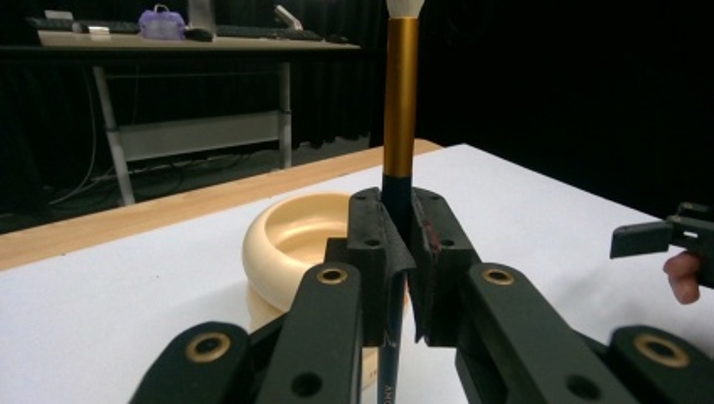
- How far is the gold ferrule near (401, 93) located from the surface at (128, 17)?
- 182.4 cm
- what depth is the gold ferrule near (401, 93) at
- 9.3 cm
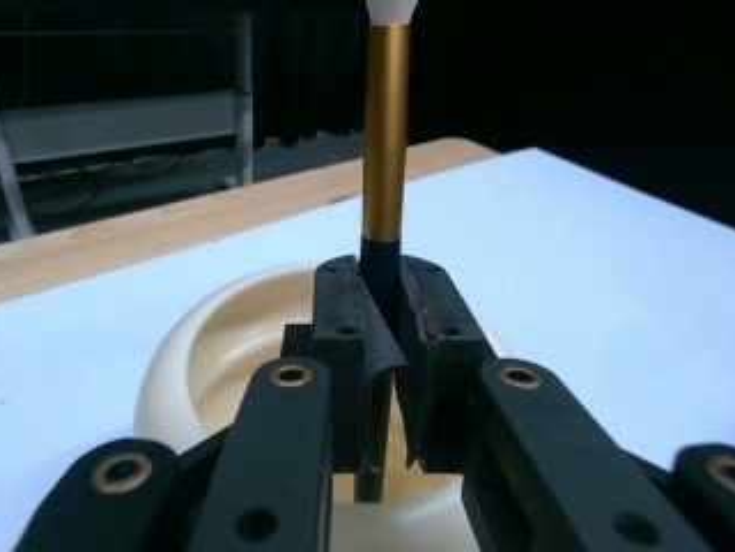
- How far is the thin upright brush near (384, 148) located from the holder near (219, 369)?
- 8.7 cm
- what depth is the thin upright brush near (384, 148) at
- 9.6 cm
